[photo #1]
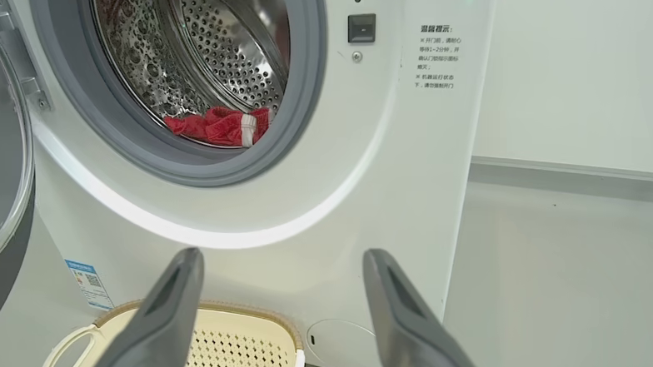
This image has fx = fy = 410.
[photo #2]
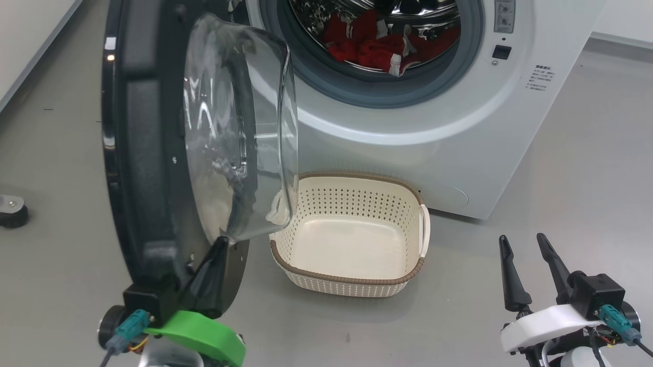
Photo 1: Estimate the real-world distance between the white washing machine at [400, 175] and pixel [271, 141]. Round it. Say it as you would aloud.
thirteen centimetres
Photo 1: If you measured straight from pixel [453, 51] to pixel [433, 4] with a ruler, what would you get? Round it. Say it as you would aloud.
four centimetres
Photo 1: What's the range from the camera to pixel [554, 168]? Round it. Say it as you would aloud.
ninety-seven centimetres
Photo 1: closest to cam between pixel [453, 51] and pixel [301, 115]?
pixel [453, 51]
